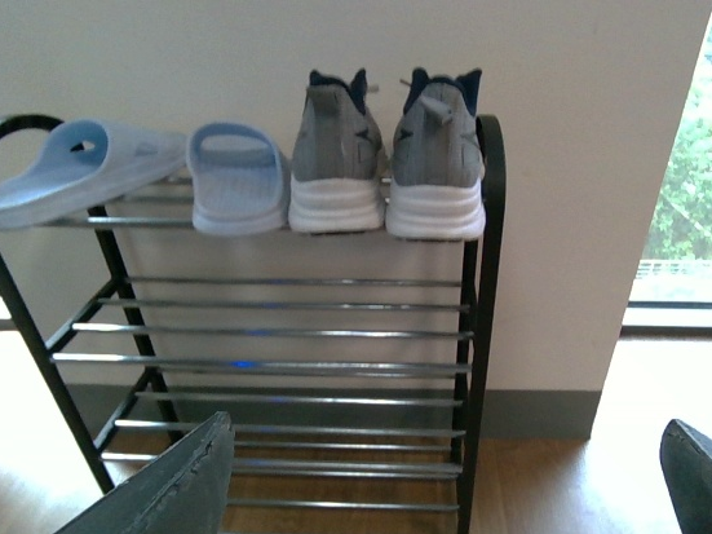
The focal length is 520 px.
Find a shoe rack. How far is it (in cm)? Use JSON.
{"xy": [321, 455], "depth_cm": 86.3}
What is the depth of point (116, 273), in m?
0.641
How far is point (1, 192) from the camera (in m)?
0.495
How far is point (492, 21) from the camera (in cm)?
49.5
